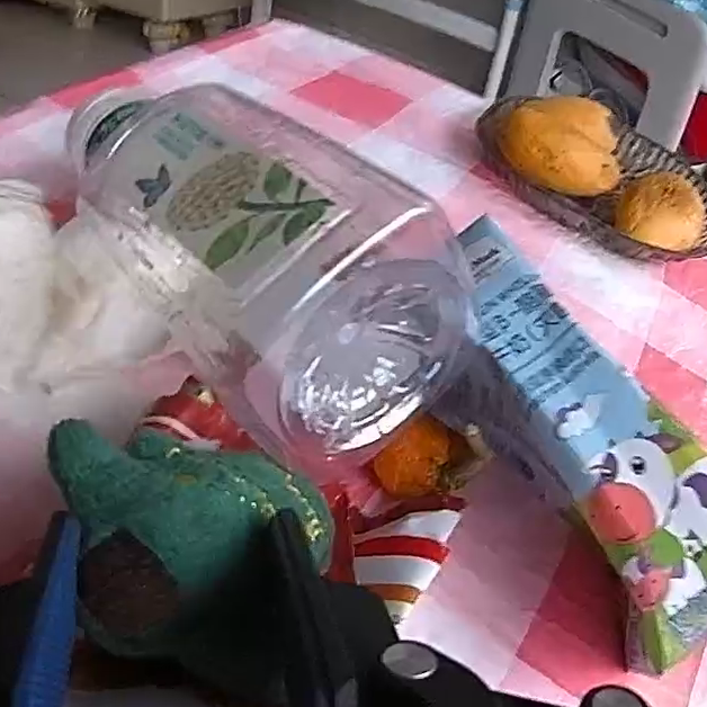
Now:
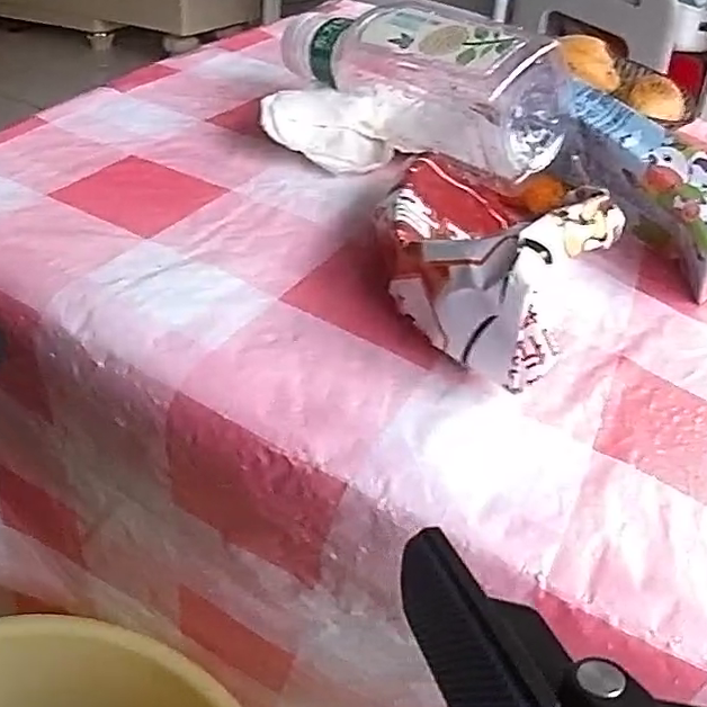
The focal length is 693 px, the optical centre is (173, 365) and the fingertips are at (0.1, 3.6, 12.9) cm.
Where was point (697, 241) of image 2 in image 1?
[642, 552]
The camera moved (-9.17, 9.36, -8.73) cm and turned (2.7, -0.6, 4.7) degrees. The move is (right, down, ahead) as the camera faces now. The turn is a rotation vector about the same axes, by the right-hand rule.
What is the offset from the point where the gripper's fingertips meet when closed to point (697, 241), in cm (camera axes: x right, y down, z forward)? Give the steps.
Match in image 1: (642, 552)
Lens distortion: too large to triangulate
Depth by eye ≈ 21.4 cm
Right of the camera ≈ 20.8 cm
Down from the camera ≈ -4.9 cm
From the fingertips = (right, down, depth) - fingertips = (20.8, -4.9, 21.4) - (0.1, 3.6, 12.9) = (20.7, -8.5, 8.5) cm
Between the fingers? no
